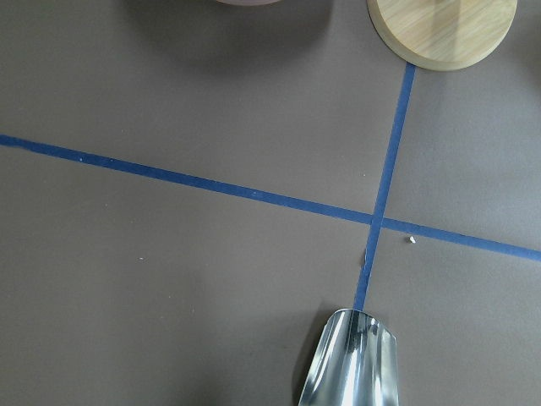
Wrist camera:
- What's the depth to point (278, 251)? Give it in cm. Number only.
= 37.7
- What's the range from the camera to point (271, 176)? Give it in cm. Number only.
= 37.7
- Checking: how far is point (264, 37) from my camera right now? Give it in cm. Number only.
= 37.6
- Q: distance between point (278, 251) and point (296, 167)? Give it in cm. Number only.
= 8.4
- What's the distance from my viewpoint to point (363, 111)? Give it in cm. Number only.
= 38.3
- Is point (296, 167) more than 70cm from where the picture was taken? Return a boolean.
= false
- Give me the depth of point (505, 312). Give it in cm. Number only.
= 39.4
